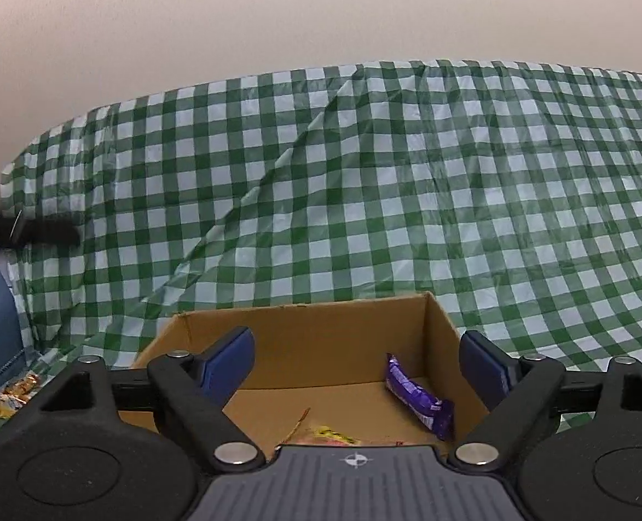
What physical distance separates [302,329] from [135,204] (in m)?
0.431

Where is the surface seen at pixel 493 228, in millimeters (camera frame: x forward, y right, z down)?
(621, 278, -50)

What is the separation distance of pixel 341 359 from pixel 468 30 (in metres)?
0.791

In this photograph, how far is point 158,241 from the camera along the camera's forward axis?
0.679m

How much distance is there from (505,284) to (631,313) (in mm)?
218

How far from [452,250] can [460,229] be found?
38 millimetres

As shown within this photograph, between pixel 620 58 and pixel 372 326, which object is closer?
pixel 372 326

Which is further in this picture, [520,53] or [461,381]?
[520,53]

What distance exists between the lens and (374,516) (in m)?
0.045

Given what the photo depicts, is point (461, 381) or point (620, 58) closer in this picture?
point (461, 381)

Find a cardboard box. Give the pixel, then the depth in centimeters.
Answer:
(307, 329), 43.2 centimeters

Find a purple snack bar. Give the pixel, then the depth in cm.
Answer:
[417, 402], 35.8 cm

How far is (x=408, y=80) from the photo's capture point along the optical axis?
69.1cm

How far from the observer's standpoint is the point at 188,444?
6.8 cm

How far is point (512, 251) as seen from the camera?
60.0 centimetres

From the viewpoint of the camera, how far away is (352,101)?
0.684m

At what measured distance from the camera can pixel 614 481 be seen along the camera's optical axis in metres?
0.041

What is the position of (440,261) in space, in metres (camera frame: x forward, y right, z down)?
(0.610, 0.182, 0.002)

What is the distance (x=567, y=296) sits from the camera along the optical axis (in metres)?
0.544

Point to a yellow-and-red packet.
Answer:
[326, 436]
